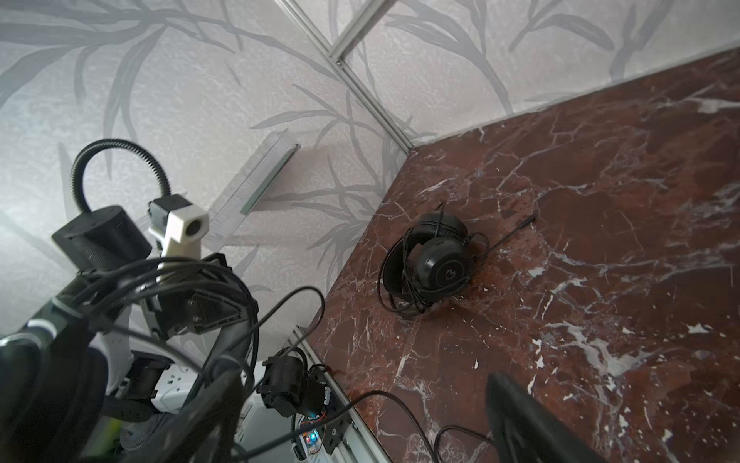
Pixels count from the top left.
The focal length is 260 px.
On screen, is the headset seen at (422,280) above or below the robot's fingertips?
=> above
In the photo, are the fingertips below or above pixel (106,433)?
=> above
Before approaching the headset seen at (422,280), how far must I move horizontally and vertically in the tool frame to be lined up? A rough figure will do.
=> 4 inches to the right and 7 inches down
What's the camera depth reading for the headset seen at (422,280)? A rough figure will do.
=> 18 inches
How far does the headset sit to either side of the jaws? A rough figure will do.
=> 4 inches to the right
